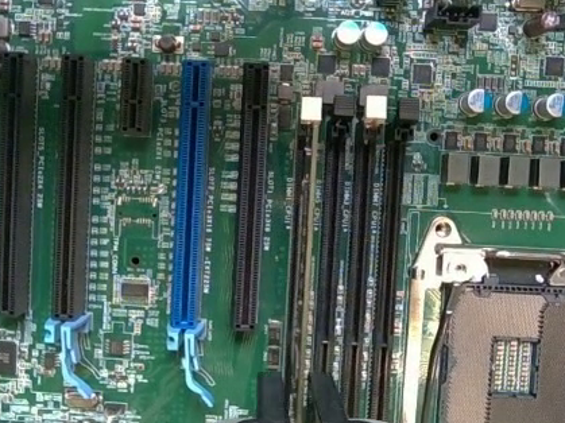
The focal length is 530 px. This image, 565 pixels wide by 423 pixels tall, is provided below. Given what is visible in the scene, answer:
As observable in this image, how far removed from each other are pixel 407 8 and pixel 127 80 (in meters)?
0.10

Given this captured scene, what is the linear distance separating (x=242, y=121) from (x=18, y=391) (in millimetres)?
126

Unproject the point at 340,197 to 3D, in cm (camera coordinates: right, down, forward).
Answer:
(2.0, -0.5, 18.6)

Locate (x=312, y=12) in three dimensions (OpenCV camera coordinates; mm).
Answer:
(10, -70, 184)

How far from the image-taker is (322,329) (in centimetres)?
18.9

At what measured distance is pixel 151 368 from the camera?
19.0cm

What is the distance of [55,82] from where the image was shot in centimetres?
18.1

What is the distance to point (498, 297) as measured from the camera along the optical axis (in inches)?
7.54

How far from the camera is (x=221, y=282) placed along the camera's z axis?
0.19 metres

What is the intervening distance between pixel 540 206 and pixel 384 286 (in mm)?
62

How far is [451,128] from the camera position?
188 mm

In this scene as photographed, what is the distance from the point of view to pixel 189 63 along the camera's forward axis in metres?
0.17

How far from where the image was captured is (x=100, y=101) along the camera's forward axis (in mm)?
183

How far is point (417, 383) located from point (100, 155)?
0.453ft

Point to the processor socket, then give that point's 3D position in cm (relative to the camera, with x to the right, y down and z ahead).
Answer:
[515,367], at (8.3, 5.5, 19.4)
